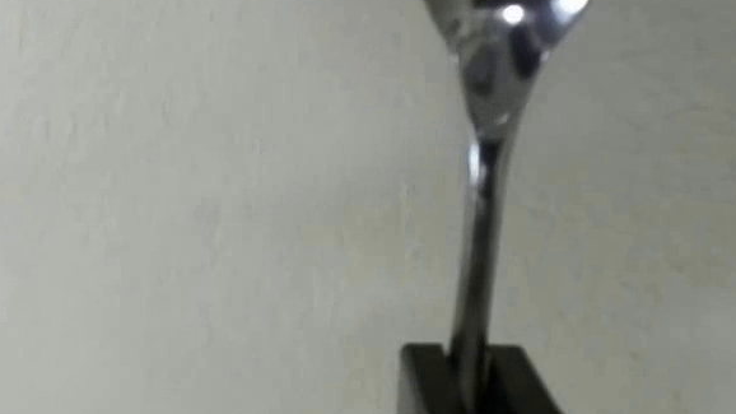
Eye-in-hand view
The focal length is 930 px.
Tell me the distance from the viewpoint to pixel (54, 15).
Around 45 cm.

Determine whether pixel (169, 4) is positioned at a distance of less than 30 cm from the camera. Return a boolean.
False

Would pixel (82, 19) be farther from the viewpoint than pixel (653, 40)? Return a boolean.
True

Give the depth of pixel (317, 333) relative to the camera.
Around 38 cm.

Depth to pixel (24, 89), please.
Around 45 cm.

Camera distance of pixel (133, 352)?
Around 42 cm.

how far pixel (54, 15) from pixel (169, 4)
Around 7 cm.

